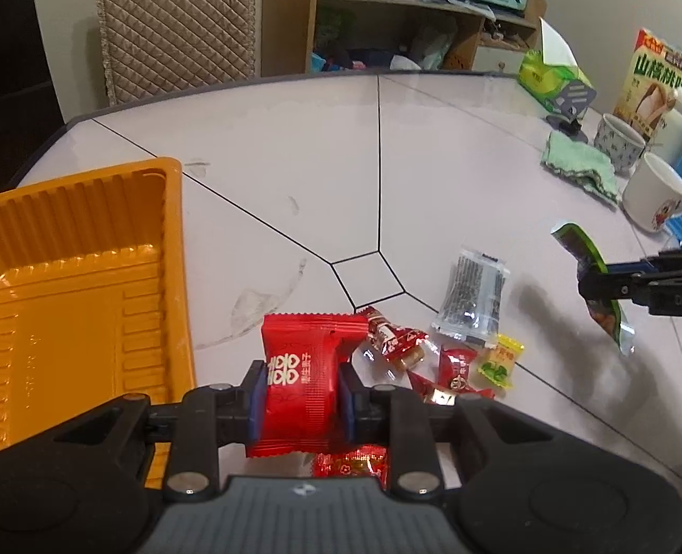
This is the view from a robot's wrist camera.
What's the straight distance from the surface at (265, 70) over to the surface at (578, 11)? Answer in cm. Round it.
about 111 centimetres
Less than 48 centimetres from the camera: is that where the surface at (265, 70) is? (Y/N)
N
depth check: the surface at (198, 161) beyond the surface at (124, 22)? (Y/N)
N
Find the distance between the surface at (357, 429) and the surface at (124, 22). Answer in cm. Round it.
about 109 centimetres
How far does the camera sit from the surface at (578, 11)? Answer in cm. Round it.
about 90 centimetres
